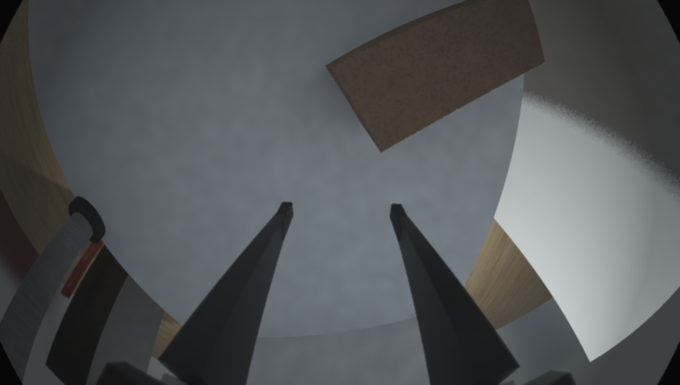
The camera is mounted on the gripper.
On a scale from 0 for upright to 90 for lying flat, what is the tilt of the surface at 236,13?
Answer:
90°
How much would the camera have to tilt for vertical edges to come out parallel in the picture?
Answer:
56°
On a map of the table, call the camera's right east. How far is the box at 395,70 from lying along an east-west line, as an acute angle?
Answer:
31°
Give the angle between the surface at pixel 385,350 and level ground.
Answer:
90°
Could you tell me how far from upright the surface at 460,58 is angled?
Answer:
90°
